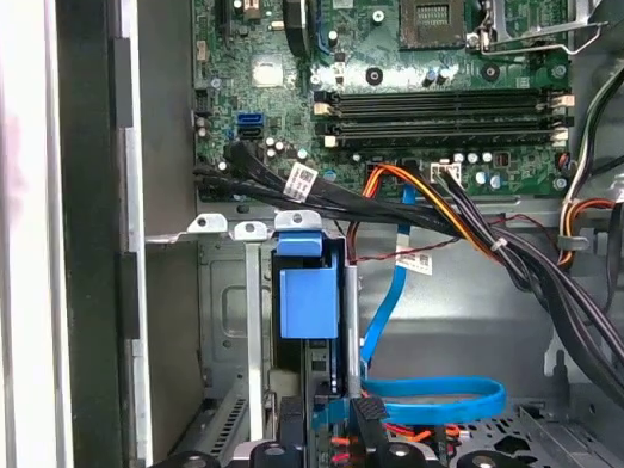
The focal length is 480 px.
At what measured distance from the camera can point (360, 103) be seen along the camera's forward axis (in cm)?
31.0

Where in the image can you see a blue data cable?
(434, 412)

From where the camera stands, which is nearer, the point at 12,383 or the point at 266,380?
the point at 266,380

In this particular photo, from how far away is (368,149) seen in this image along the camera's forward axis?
0.31m

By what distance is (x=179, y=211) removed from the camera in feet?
0.88

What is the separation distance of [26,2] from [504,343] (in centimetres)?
42.3

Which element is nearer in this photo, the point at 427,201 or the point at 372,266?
the point at 427,201

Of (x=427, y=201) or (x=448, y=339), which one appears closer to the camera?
(x=427, y=201)

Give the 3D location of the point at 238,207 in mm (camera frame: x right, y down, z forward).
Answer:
(-51, -19, 329)

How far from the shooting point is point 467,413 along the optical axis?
0.19 metres

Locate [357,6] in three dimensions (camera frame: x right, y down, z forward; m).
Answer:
(0.030, -0.150, 0.314)

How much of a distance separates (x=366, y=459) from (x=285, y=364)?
6.8 centimetres

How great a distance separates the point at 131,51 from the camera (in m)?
0.17

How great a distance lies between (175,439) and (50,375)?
0.15 m

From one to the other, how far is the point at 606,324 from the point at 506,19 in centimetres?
19.9

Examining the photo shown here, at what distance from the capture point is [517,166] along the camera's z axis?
312 mm

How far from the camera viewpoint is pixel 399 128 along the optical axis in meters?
0.30

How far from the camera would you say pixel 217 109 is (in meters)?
0.32
